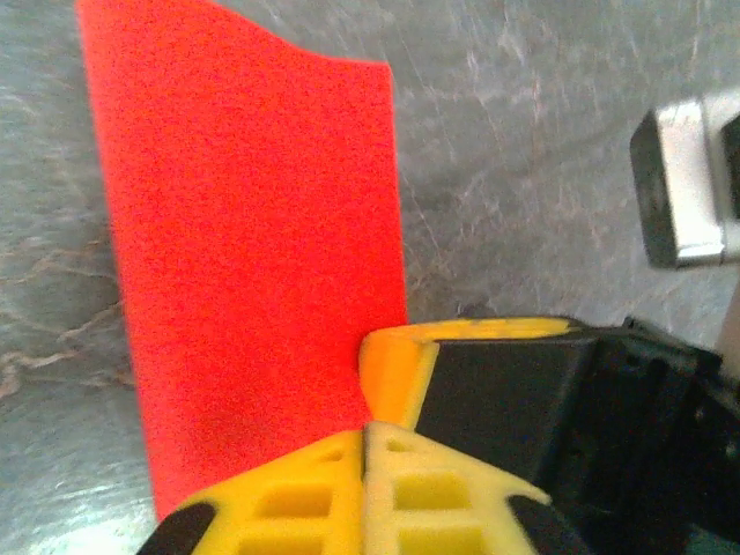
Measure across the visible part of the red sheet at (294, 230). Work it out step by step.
True size ~ 8.5 cm
Endpoints: (117, 259), (398, 214)
Size in pixels = sqrt((398 - 117)**2 + (259 - 214)**2) = 285 px
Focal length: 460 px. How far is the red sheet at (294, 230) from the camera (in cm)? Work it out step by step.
Depth = focal length * true size / size in pixels = 460 * 8.5 / 285 = 13.7 cm
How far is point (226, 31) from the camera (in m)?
0.121
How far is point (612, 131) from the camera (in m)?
0.208
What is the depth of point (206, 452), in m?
0.128
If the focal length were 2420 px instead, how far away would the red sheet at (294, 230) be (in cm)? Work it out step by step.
Depth = focal length * true size / size in pixels = 2420 * 8.5 / 285 = 72.2 cm
